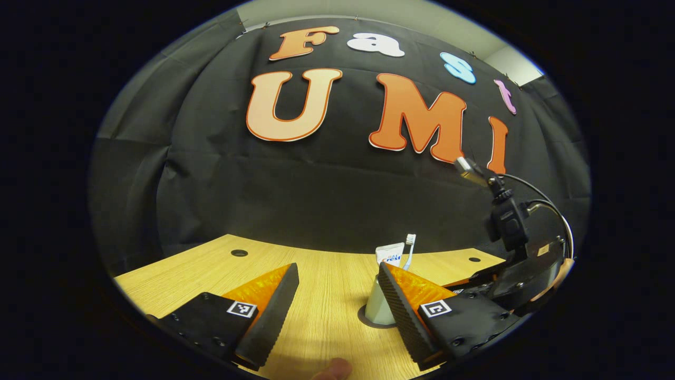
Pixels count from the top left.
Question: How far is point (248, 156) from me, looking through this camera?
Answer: It's about 46.8 cm away.

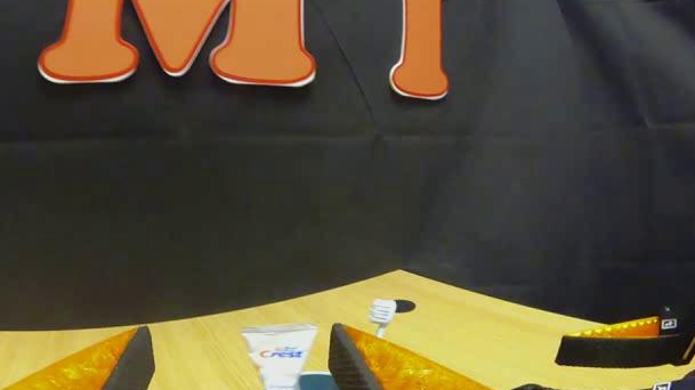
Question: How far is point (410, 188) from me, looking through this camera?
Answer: It's about 70.3 cm away.

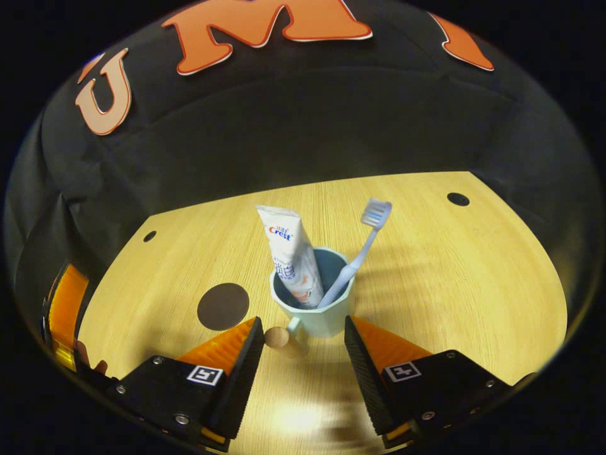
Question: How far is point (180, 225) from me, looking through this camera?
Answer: It's about 43.5 cm away.

